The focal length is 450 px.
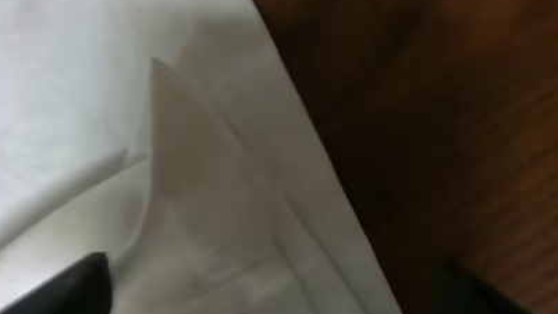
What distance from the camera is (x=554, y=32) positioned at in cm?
11.1

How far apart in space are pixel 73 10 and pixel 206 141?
6.0 cm

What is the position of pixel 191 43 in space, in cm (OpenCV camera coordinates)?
(-2.5, -3.3, 12.7)

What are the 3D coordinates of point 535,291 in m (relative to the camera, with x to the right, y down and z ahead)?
(0.061, 0.032, 0.110)

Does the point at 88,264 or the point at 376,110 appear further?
the point at 376,110

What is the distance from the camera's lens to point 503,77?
0.371 ft

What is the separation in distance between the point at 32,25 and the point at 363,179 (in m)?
0.11

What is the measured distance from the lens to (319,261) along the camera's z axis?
0.12 meters

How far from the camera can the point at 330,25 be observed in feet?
0.40

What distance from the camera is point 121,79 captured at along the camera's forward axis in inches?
5.12

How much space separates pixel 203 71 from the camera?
0.413ft

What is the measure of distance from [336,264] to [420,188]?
0.095 feet

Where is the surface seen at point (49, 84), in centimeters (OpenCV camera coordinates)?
(-6.9, -2.2, 13.4)

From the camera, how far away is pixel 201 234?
12.2 centimetres

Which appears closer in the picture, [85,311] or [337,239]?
[85,311]

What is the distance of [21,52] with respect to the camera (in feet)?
0.45

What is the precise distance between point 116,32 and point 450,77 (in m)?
0.10

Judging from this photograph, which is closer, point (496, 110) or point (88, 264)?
point (88, 264)

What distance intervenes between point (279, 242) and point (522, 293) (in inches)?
2.35

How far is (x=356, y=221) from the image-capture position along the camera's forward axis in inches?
4.62

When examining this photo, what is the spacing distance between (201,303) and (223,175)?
0.03 m
